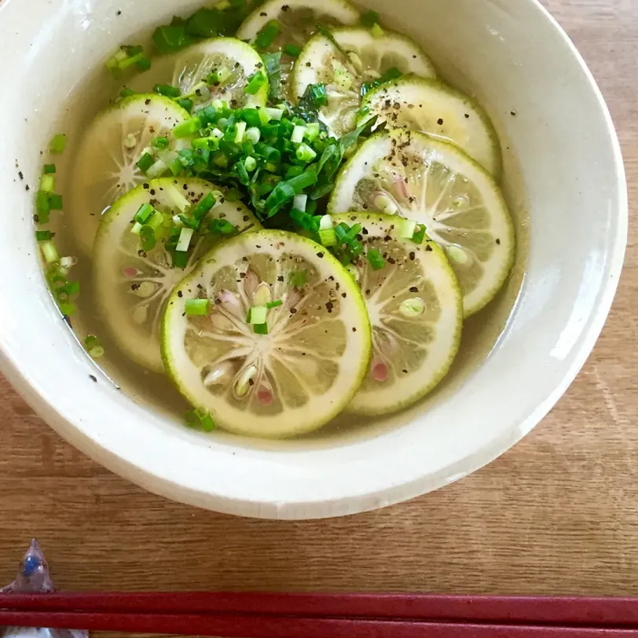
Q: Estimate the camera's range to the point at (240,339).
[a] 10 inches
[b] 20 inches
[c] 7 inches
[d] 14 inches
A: a
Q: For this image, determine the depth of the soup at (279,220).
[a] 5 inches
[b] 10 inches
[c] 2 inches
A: b
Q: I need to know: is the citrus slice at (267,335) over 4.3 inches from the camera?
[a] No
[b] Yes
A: b
